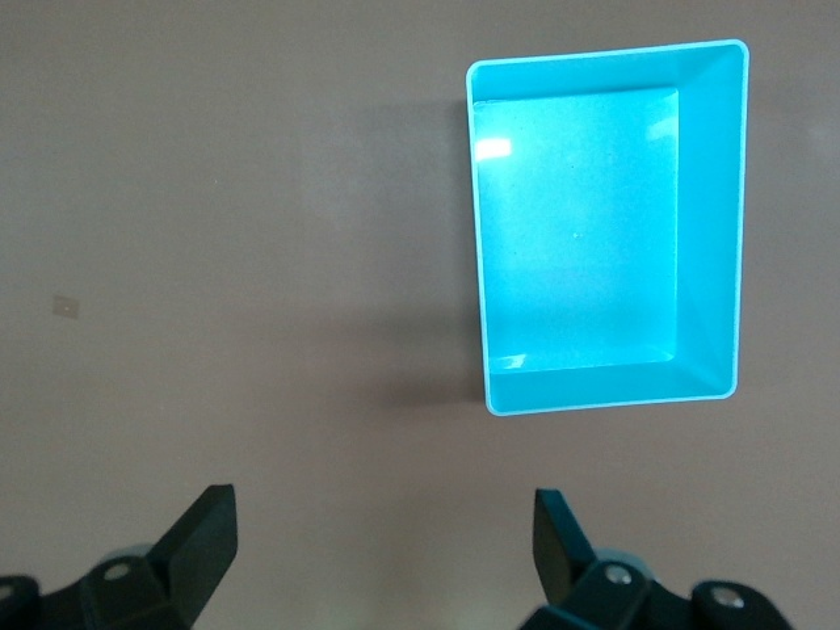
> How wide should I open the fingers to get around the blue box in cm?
Somewhere near 25.0 cm.
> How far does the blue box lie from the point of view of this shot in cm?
53.5 cm from the camera.
